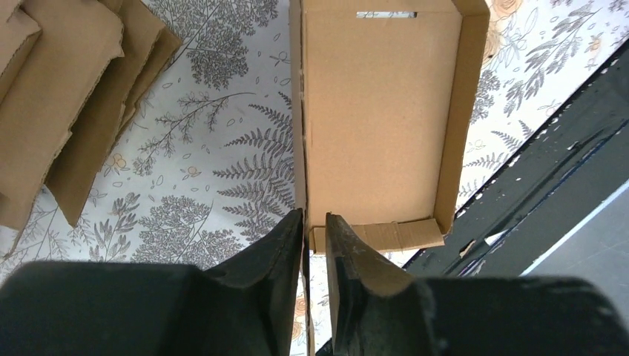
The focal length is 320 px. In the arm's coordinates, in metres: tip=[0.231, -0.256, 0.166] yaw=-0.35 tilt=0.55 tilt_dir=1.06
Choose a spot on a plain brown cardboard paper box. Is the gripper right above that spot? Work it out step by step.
Plain brown cardboard paper box: at (77, 46)
Where the gripper would land: (296, 146)
Gap right in the image ≈ -0.155 m
Gap up in the image ≈ 0.083 m
Image right, in the arm's axes = (cos(yaw), sin(yaw)) = (cos(-0.35), sin(-0.35)) = (0.939, -0.343)
Image up, in the arm's axes = (-sin(yaw), cos(yaw)) = (0.343, 0.939)
Move = gap right × image right + gap up × image up = -0.155 × (0.939, -0.343) + 0.083 × (0.343, 0.939) = (-0.117, 0.131) m
Goal = tip + move = (0.231, -0.256) + (-0.117, 0.131) = (0.114, -0.125) m
Distance to move = √((-0.117)² + 0.131²) = 0.176 m
Lined up (within 0.02 m)? 0.176 ≥ 0.02, so no
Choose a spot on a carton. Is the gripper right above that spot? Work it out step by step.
Carton: at (20, 30)
Where the gripper would land: (296, 146)
Gap right in the image ≈ -0.179 m
Gap up in the image ≈ 0.090 m
Image right, in the arm's axes = (cos(yaw), sin(yaw)) = (cos(-0.35), sin(-0.35)) = (0.939, -0.343)
Image up, in the arm's axes = (-sin(yaw), cos(yaw)) = (0.343, 0.939)
Move = gap right × image right + gap up × image up = -0.179 × (0.939, -0.343) + 0.090 × (0.343, 0.939) = (-0.137, 0.146) m
Goal = tip + move = (0.231, -0.256) + (-0.137, 0.146) = (0.094, -0.110) m
Distance to move = √((-0.137)² + 0.146²) = 0.200 m
Lined up (within 0.02 m)? 0.200 ≥ 0.02, so no
